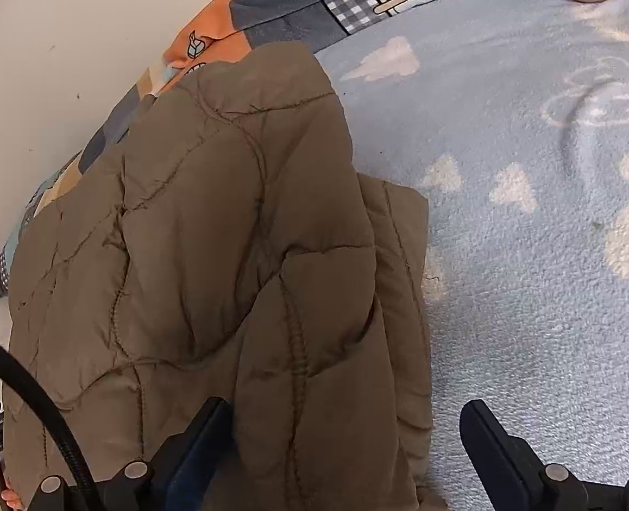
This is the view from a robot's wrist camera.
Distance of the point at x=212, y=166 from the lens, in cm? Around 16.0 cm.
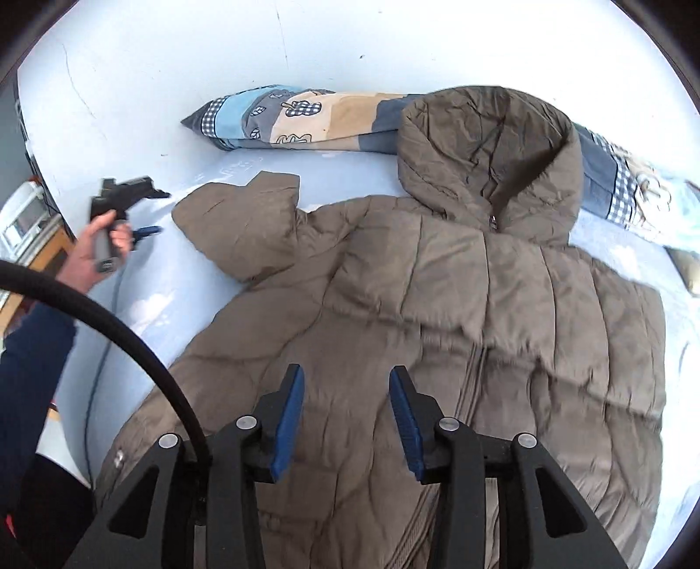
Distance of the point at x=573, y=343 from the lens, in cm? Around 17.5 cm.
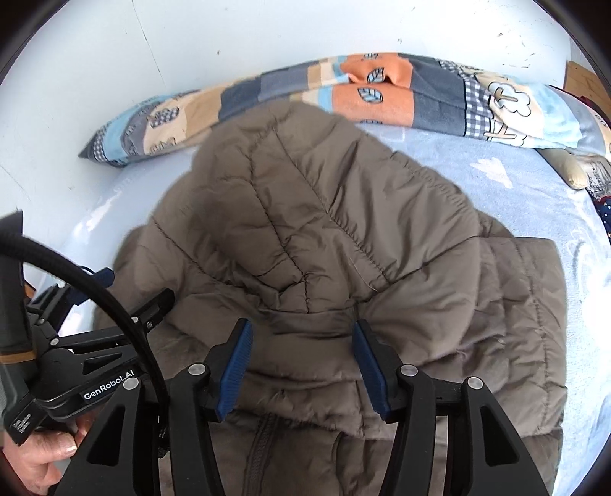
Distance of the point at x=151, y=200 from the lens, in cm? Around 43.9 cm.
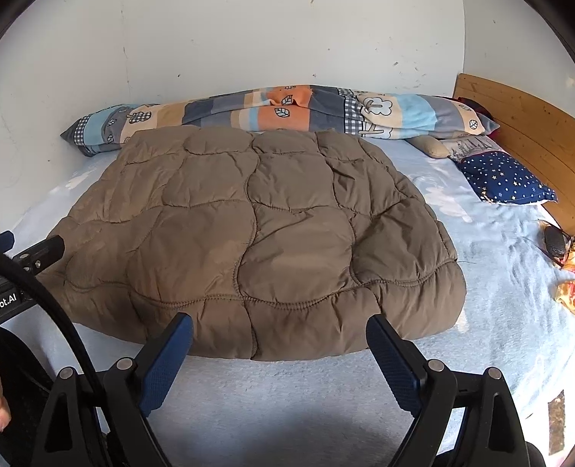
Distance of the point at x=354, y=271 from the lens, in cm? Around 19.5 cm.
